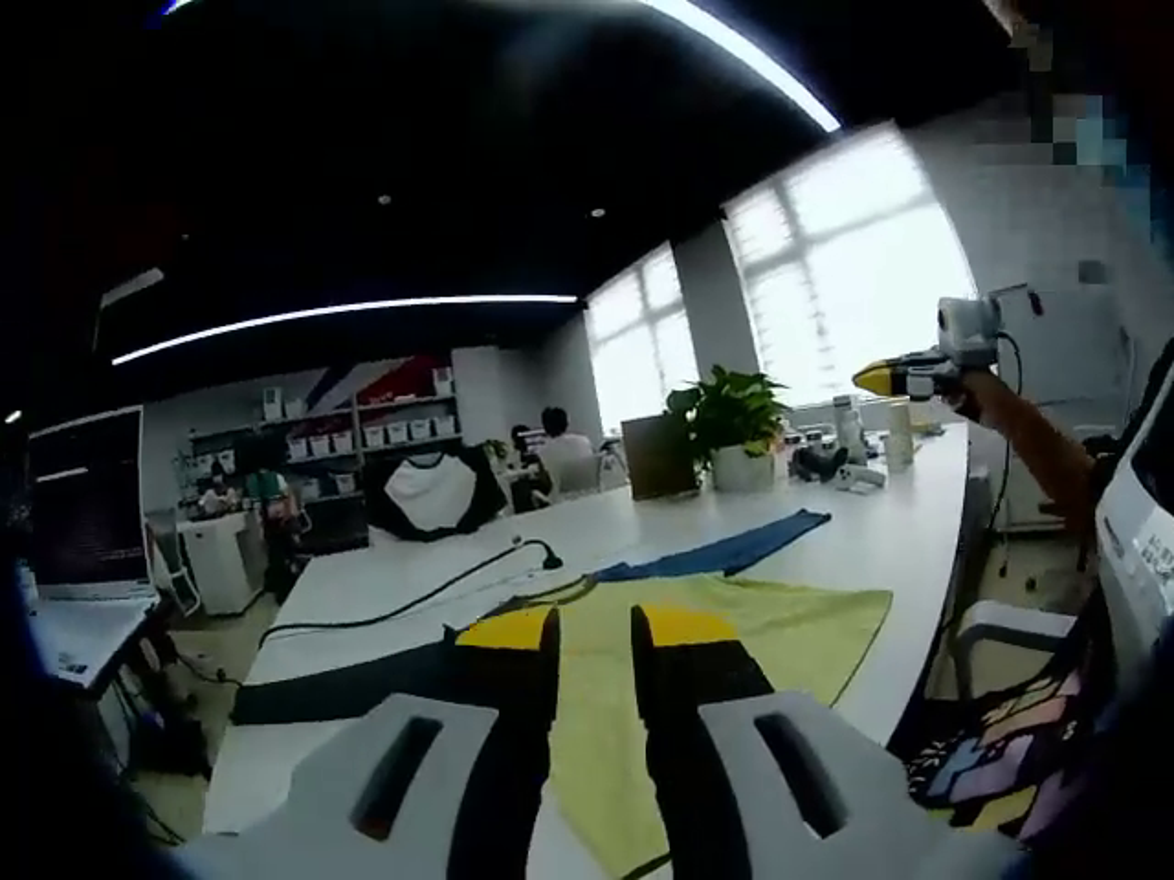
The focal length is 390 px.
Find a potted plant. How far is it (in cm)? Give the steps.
Pixel: (730, 413)
Edges: (713, 484), (732, 373)
Span in the image = sqrt((732 - 713)^2 + (484 - 373)^2) = 113 px
Physical span: about 33.3 cm
Depth = focal length * physical span / span in the image = 390 * 33.3 / 113 = 114.9 cm
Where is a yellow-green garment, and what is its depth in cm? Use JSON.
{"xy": [809, 637], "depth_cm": 29.6}
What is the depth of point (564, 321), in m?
5.25
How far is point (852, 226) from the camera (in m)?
1.87
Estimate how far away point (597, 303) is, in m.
4.54
